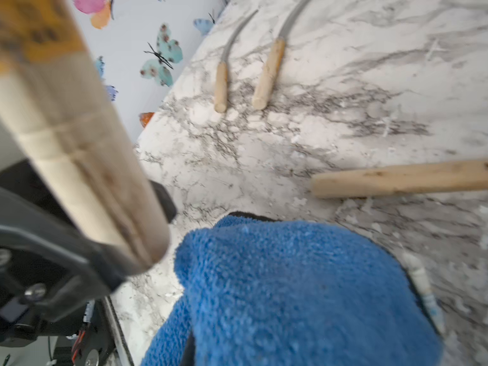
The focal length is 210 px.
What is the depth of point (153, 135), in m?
0.519
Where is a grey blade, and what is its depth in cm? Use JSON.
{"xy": [232, 37], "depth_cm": 48.8}
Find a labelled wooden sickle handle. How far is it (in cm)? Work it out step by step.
Position in the image: (387, 178)
Edges: (413, 164), (414, 192)
Apparent span = sqrt((414 - 413)**2 + (192 - 164)**2) = 28 px
Actual span ~ 2.2 cm
Distance from the camera = focal length * actual span / apparent span = 210 * 2.2 / 28 = 16.5 cm
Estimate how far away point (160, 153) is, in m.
0.462
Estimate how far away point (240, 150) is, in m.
0.323
